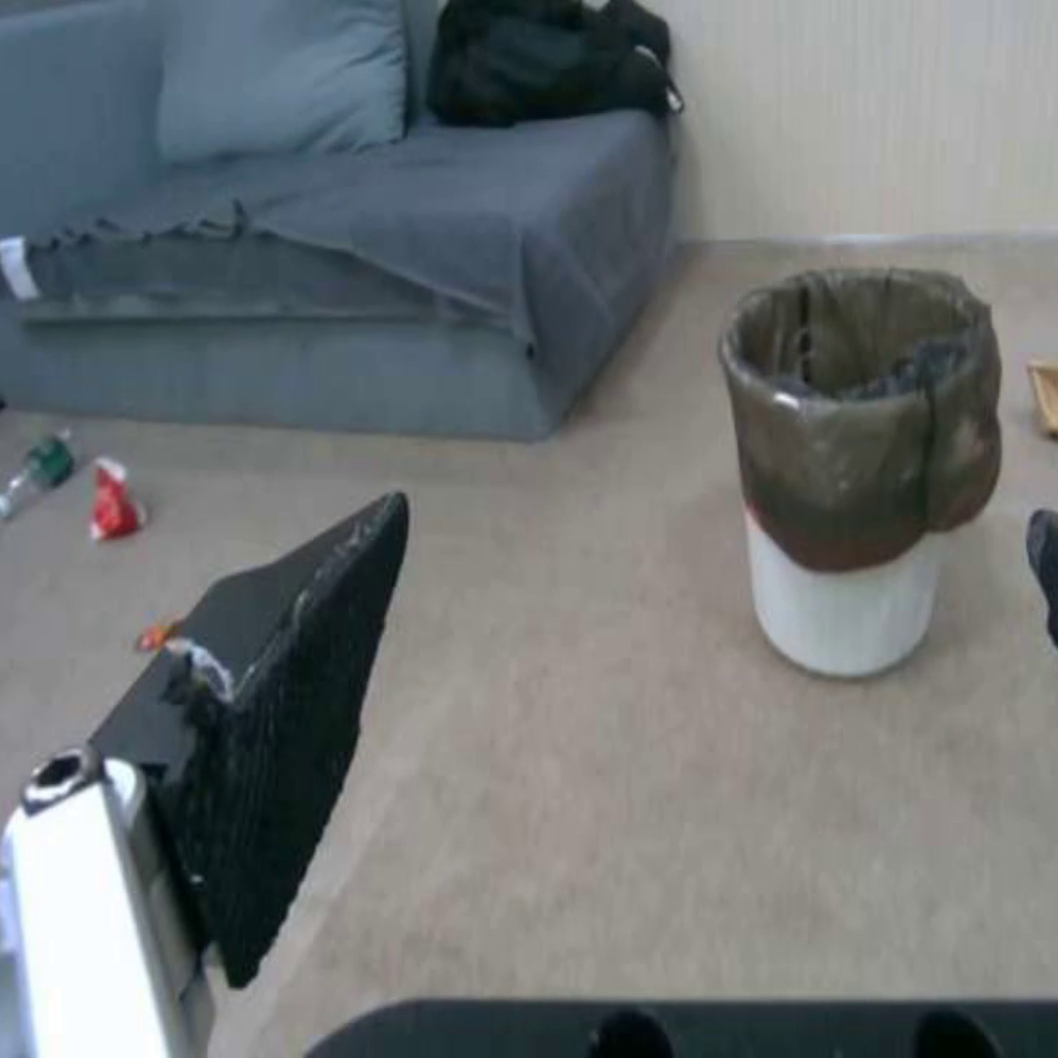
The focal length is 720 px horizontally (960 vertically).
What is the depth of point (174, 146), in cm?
165.4
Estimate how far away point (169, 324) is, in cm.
134.1
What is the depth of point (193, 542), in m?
1.13
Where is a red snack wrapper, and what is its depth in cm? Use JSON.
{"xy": [118, 515], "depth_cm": 118.6}
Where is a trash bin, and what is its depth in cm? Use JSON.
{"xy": [839, 511], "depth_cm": 63.2}
